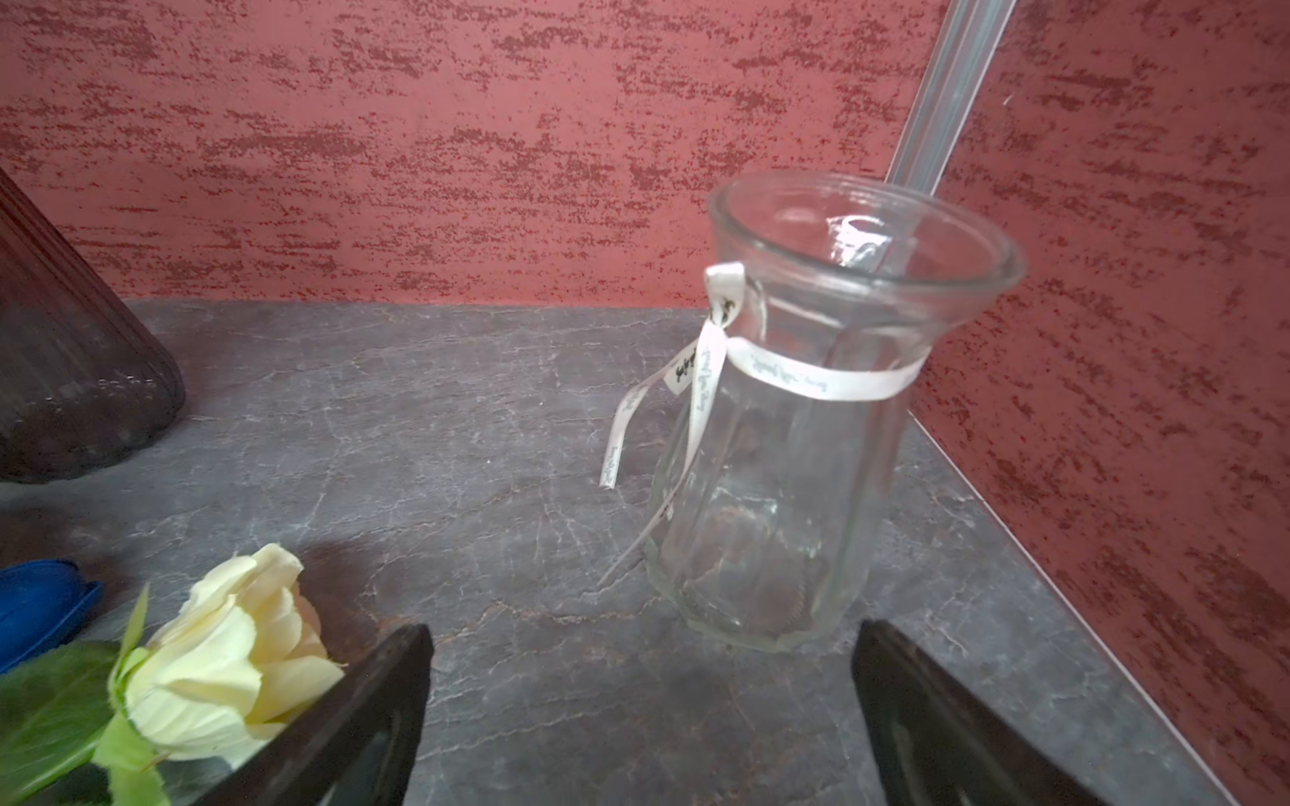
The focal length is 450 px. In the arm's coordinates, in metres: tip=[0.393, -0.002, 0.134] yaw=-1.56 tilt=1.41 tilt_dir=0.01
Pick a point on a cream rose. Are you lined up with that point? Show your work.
Cream rose: pixel (235, 669)
Spot straight below the gripper: below the picture
Gap right in the picture ≈ -0.130 m
Gap up in the picture ≈ 0.022 m
Picture right, in the arm's axes = (cos(yaw), sin(yaw)) = (cos(-1.56), sin(-1.56)) = (0.011, -1.000)
Picture up, in the arm's axes = (-sin(yaw), cos(yaw)) = (1.000, 0.011)
Move = gap right × picture right + gap up × picture up = -0.130 × (0.011, -1.000) + 0.022 × (1.000, 0.011) = (0.021, 0.130) m
Goal = tip + move = (0.393, -0.002) + (0.021, 0.130) = (0.414, 0.128) m
Distance to move = √(0.021² + 0.130²) = 0.132 m
Lined up (within 0.02 m)? 0.132 ≥ 0.02, so no
